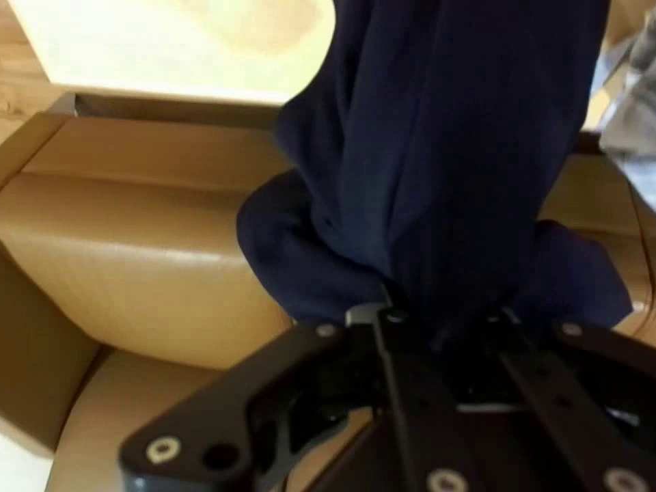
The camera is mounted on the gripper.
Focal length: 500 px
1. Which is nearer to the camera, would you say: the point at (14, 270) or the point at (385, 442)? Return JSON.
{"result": "point at (385, 442)"}
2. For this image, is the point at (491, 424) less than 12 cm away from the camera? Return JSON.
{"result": true}
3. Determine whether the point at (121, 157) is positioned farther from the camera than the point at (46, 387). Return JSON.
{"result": false}
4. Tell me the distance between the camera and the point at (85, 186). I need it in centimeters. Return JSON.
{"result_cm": 86.2}
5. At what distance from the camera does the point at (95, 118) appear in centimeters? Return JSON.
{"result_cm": 98.5}
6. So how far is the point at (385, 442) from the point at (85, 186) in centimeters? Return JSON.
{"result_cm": 89.7}
